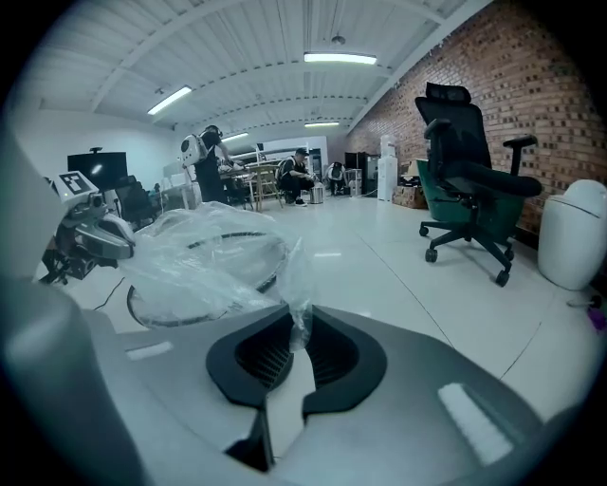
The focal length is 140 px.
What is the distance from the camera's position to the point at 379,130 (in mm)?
2713

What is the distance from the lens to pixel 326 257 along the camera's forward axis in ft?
2.287

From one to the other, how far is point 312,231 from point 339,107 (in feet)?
15.682

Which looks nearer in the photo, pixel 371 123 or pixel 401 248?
pixel 401 248

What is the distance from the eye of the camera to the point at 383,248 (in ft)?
2.408

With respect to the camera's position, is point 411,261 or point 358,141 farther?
point 358,141

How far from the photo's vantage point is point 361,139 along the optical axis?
3775 millimetres

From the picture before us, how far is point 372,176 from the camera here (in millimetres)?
3045

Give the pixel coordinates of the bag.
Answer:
(205, 251)

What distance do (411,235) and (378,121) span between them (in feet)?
11.462

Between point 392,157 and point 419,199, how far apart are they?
1.123 meters

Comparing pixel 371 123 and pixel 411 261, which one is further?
pixel 371 123

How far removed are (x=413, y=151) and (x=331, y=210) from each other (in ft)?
6.134

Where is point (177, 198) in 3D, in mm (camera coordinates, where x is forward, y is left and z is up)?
(2910, 3170, 1005)

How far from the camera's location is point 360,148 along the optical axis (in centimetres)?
400.0

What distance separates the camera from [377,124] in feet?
8.892

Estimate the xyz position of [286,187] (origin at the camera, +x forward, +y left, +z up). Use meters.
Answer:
(2.738, 0.306, 1.006)

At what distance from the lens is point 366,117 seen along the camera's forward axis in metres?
3.138
